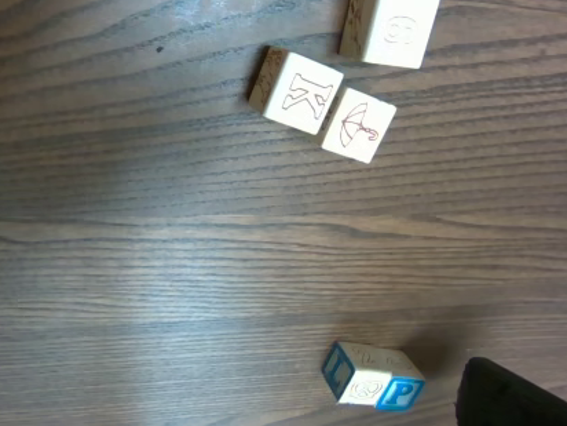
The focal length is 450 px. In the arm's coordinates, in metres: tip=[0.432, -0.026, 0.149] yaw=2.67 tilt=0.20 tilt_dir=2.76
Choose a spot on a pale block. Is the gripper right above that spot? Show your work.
Pale block: at (391, 15)
Going straight down, the gripper lands at: (157, 163)
Gap right in the image: about 0.103 m
Gap up in the image: about 0.071 m
Image right, in the arm's axes = (cos(yaw), sin(yaw)) = (cos(2.67), sin(2.67)) = (-0.891, 0.454)
Image up, in the arm's axes = (-sin(yaw), cos(yaw)) = (-0.454, -0.891)
Move = gap right * image right + gap up * image up = 0.103 * (-0.891, 0.454) + 0.071 * (-0.454, -0.891) = (-0.124, -0.016) m
New position = tip + move = (0.432, -0.026) + (-0.124, -0.016) = (0.308, -0.042) m
Length of the move = sqrt((-0.124)^2 + (-0.016)^2) = 0.125 m
Lined up (within 0.02 m)? 0.125 >= 0.02, so no
